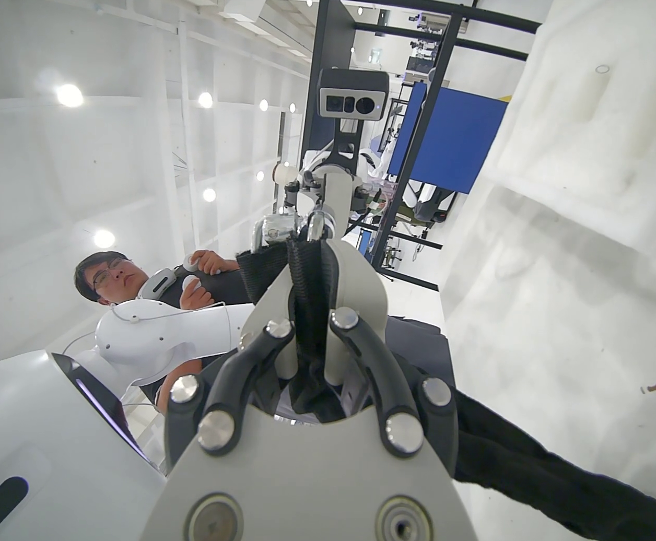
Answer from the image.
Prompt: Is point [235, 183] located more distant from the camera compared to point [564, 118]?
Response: yes

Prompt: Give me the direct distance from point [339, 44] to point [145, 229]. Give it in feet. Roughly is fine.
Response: 15

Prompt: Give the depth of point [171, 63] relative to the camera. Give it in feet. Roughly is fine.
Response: 12

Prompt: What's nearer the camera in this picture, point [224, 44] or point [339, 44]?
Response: point [339, 44]

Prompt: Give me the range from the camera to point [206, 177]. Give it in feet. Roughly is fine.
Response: 15

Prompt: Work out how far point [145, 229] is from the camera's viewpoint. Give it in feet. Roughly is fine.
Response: 13

